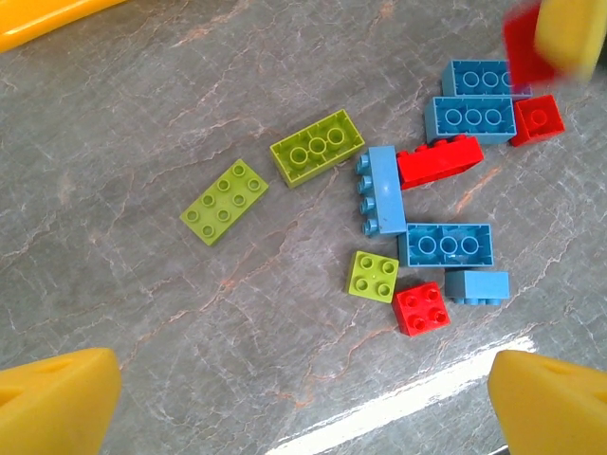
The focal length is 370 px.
1. If a cursor that belongs on the red brick seen at (439,160) sat on the lime brick seen at (317,149) instead, which way would it be off, left or right?
Options: right | left
left
2. Which of the red brick seen at (439,160) or the lime brick seen at (317,149) would a right-to-left scan of the image pass over first?
Options: the red brick | the lime brick
the red brick
